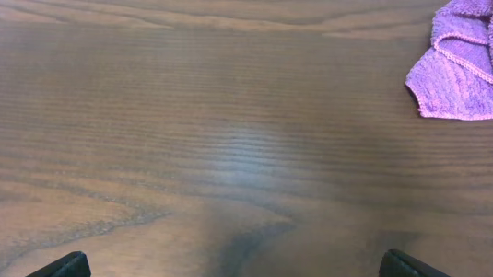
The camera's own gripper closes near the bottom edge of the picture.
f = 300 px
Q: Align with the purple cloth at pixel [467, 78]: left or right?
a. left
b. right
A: b.
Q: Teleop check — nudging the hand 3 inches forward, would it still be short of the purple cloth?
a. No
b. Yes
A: b.
